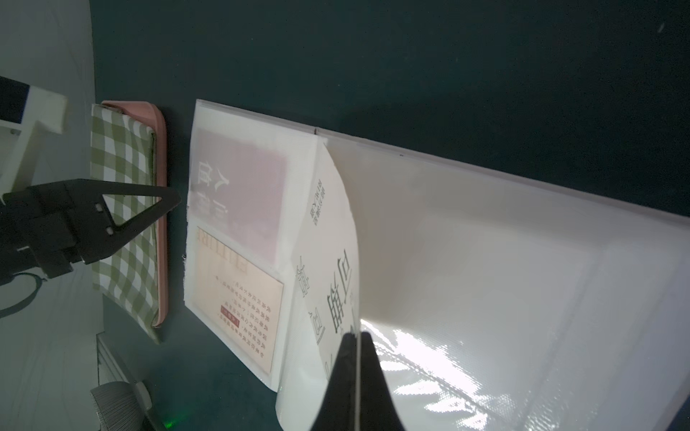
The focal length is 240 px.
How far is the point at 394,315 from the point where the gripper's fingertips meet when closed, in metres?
0.08

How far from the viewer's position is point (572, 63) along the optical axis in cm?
11.5

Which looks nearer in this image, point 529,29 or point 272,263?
point 529,29

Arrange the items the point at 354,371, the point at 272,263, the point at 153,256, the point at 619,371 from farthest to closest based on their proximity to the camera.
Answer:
the point at 153,256, the point at 272,263, the point at 619,371, the point at 354,371

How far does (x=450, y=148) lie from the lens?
0.14 metres

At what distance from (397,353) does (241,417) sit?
249 millimetres

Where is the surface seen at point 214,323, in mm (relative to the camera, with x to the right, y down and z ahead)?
(-165, 128, 296)

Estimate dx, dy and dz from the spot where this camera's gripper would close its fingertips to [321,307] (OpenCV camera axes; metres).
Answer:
(-0.015, -0.002, 0.036)

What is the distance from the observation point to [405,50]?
155 millimetres

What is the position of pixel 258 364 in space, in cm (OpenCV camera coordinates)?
(-9.5, 15.0, 25.5)

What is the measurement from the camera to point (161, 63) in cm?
32.3

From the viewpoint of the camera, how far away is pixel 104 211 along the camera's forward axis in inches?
8.03

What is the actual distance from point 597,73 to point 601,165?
0.04 m

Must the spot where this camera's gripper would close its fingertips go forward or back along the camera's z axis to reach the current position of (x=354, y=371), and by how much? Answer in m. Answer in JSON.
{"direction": "back", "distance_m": 0.020}

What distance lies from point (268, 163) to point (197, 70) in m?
0.17

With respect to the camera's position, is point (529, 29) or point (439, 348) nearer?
point (529, 29)

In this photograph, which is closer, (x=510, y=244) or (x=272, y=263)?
(x=510, y=244)

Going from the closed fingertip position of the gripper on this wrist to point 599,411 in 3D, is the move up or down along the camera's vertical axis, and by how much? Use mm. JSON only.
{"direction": "down", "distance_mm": 40}

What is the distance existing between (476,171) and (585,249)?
2.33 inches

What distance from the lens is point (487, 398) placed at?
0.14m

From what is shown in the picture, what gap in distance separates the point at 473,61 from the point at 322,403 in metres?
0.17

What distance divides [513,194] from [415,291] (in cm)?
7.5

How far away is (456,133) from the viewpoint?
141 mm

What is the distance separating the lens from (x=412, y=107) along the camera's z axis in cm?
15.3

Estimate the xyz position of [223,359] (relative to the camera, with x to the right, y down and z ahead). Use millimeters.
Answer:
(-156, 172, 302)

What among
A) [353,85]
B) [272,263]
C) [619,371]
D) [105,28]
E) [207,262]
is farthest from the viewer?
[105,28]

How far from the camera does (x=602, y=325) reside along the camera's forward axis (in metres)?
0.11
